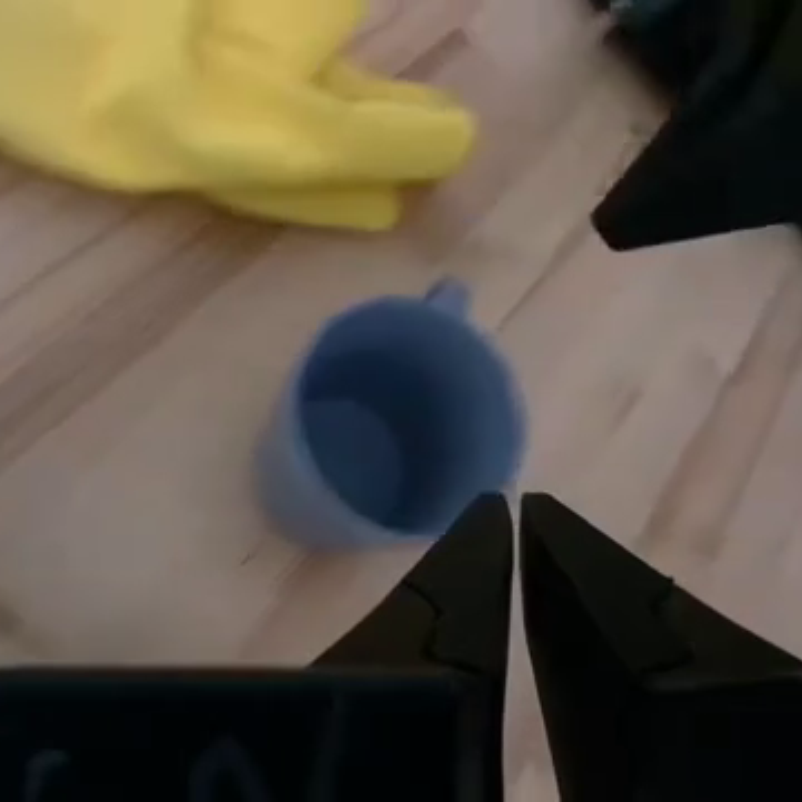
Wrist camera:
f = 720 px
To face the yellow cloth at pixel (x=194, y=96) head-on, the arm should shift in its camera frame up.
Seen from the camera, the blue-grey mug lies at a depth of 342 mm.
The lateral offset of the blue-grey mug from the gripper fingertips is 38 mm left.
Ignoring sideways offset, the yellow cloth is ahead of the fingertips along the gripper's axis by 232 mm.
